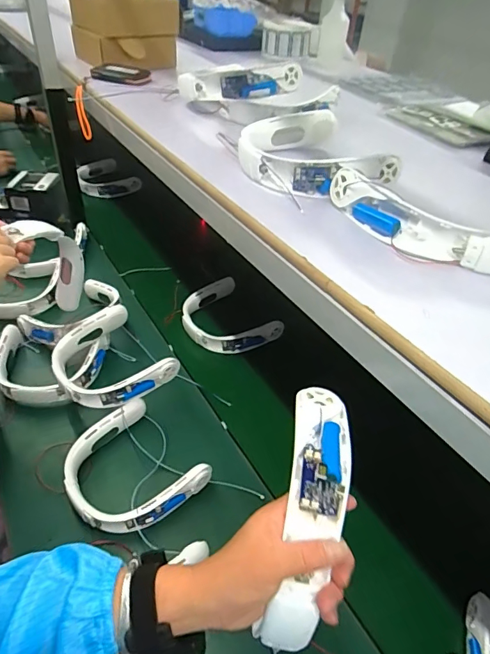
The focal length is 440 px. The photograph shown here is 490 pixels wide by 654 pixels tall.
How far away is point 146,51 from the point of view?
103.9 cm

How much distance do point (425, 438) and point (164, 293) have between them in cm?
78.8

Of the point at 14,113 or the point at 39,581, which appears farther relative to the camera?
the point at 14,113

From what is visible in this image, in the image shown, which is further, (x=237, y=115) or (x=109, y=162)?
(x=109, y=162)

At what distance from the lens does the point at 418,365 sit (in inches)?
15.03

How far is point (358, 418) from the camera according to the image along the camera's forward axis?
3.648 ft

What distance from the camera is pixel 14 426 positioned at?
33.57 inches

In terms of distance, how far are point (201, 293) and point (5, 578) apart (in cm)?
86.4

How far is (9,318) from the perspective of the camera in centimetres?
105.8

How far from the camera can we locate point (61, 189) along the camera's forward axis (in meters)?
1.316

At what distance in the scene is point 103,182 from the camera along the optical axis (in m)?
1.617

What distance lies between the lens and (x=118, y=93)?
94.3cm

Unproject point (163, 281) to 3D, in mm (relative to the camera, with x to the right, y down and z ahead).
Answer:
(-241, -135, 1301)

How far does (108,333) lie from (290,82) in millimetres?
633

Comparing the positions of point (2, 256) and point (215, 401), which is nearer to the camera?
point (2, 256)

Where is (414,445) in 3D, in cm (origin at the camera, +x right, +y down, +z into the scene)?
(39.2, 27.2, 101.7)

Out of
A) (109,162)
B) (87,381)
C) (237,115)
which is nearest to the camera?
(237,115)

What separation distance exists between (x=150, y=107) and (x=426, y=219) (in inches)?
26.57

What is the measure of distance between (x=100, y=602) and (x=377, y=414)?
34.20 inches

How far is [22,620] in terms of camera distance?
33.7 cm

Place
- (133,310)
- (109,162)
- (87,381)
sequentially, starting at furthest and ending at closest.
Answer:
(109,162)
(133,310)
(87,381)

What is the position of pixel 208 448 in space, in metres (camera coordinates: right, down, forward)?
(-0.071, 0.235, 0.856)

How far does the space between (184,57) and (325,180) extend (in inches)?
39.36
